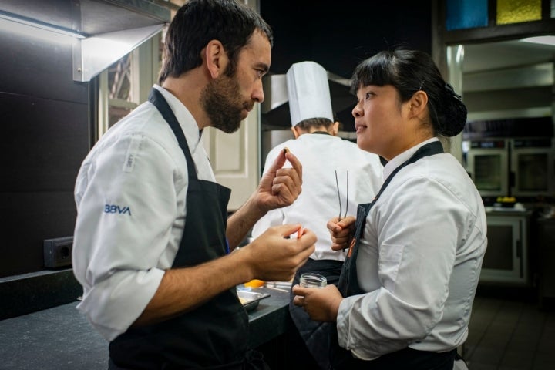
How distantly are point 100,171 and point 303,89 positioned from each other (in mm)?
2264

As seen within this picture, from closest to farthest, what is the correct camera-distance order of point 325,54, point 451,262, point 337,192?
point 451,262 < point 337,192 < point 325,54

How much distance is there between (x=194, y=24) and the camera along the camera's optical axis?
1.14 m

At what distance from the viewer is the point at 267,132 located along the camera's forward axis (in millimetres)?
3596

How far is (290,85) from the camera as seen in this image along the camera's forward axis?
317 cm

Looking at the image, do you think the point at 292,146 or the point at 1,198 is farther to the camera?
the point at 292,146

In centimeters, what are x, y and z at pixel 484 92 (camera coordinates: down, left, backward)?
(-165, -367, -805)

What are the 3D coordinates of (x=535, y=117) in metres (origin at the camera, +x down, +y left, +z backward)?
(-1.11, -4.24, -7.46)

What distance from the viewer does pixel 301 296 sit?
1.42 meters

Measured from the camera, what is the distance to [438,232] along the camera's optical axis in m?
1.15

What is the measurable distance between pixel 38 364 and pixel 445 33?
3179 mm

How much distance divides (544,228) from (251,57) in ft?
17.4

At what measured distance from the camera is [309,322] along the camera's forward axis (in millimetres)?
2102

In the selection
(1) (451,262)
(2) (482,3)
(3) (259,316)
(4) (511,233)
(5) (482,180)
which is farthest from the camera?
(5) (482,180)

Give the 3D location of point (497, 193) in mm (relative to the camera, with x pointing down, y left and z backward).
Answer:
(149, -3688, -7609)

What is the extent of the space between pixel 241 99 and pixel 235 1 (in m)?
0.26

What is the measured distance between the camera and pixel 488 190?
25.2ft

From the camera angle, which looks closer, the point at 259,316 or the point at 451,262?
the point at 451,262

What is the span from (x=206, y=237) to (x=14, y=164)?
3.54 ft

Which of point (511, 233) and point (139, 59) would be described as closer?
point (139, 59)

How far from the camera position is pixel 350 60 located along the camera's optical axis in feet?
13.6

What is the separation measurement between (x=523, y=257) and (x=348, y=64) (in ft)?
11.7

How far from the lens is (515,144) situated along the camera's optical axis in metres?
7.48
